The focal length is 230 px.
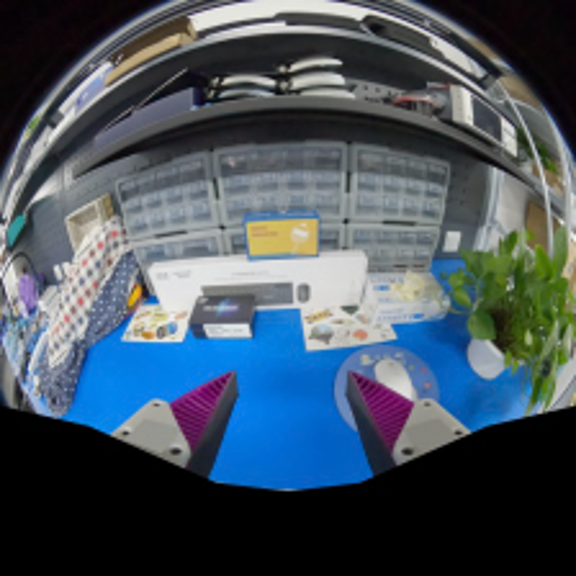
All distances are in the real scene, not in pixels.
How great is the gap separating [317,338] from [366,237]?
0.266 m

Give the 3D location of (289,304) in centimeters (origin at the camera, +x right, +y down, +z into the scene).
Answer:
(0.2, 4.2, 54.6)

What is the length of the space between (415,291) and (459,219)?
454 millimetres

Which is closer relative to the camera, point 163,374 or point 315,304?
point 163,374

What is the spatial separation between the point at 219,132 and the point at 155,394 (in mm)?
661

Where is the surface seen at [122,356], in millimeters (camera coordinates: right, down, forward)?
(-419, 174, 429)

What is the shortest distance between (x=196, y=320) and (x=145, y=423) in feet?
1.358

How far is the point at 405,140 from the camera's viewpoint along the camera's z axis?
19.11 inches

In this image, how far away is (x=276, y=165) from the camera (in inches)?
16.34

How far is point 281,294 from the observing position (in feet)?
1.731

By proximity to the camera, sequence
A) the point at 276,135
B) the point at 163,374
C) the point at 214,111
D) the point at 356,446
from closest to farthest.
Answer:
the point at 214,111
the point at 356,446
the point at 163,374
the point at 276,135

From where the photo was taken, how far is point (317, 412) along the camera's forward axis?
0.340 meters

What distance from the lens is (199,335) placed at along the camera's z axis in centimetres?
47.8

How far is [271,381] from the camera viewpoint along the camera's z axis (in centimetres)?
39.5

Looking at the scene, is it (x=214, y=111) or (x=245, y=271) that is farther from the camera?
(x=245, y=271)

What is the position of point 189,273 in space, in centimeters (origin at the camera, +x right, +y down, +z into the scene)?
(-23.3, -3.2, 49.2)

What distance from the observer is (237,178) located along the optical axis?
429 mm

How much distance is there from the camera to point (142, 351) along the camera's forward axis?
44.9 centimetres

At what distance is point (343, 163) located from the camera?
1.344 feet

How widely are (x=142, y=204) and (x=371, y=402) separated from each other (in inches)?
23.48

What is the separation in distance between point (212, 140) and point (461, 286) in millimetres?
688

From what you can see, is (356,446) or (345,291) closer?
(356,446)

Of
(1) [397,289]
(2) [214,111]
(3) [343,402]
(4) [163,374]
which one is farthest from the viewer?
(1) [397,289]
